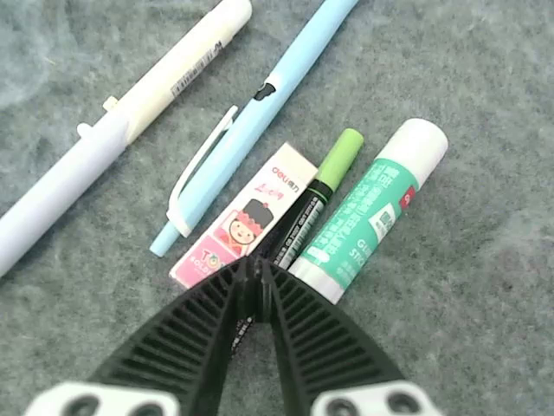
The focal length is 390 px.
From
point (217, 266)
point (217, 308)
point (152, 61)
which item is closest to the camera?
point (217, 308)

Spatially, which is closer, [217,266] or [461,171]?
[217,266]

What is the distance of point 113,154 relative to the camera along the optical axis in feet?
0.45

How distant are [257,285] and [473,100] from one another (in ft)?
0.40

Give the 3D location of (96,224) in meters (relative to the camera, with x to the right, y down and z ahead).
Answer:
(-0.061, 0.007, 0.135)

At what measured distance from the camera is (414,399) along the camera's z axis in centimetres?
7.4

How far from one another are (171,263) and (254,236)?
32 millimetres

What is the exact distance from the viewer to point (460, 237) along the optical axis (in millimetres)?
156

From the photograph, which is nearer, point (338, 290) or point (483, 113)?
point (338, 290)

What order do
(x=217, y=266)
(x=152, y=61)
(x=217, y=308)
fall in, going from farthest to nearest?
(x=152, y=61), (x=217, y=266), (x=217, y=308)

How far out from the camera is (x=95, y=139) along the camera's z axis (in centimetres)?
13.1

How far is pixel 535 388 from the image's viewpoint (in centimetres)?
15.1

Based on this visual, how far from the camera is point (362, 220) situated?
131 millimetres

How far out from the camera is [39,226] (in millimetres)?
126

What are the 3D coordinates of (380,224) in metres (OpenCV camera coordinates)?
(0.036, 0.007, 0.133)

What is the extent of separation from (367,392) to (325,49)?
129 millimetres

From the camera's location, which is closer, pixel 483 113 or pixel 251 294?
pixel 251 294

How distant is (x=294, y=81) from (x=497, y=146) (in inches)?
3.56

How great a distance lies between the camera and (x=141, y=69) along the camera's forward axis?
0.14 meters

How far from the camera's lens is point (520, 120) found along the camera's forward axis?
0.554 feet

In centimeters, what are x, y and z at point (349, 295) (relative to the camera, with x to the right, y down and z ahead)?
(2.8, 3.4, 14.4)

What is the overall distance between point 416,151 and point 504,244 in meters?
0.06

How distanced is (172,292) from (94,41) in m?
0.10
